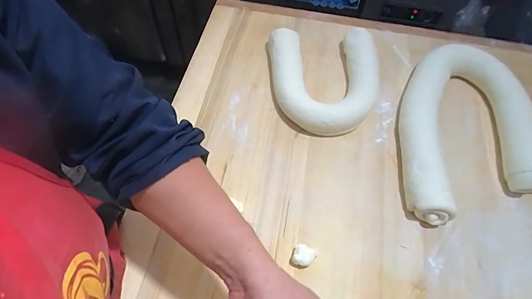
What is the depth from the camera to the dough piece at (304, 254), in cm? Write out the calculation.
Opposite edges: (294, 248), (315, 258)
True span parallel to the image plane ≈ 3.4 cm
Span in pixels = √((315 - 294)² + (258 - 248)²) = 23 px
Focal length ≈ 320 px
Depth = focal length × true span / span in pixels = 320 × 3.4 / 23 = 47.3 cm
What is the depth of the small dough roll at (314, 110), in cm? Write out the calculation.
Opposite edges: (271, 80), (379, 80)
True span parallel to the image plane ≈ 20.6 cm
Span in pixels = 379 - 271 = 108 px
Depth = focal length × true span / span in pixels = 320 × 20.6 / 108 = 61.0 cm
